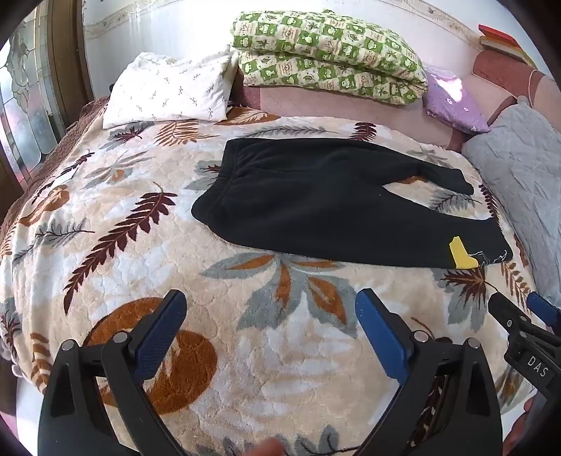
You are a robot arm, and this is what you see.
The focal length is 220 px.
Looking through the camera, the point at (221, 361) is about 0.152 m away.
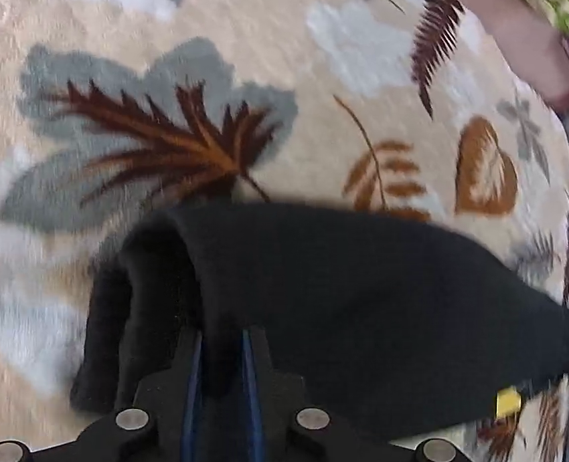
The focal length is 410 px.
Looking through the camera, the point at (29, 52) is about 0.153 m away.
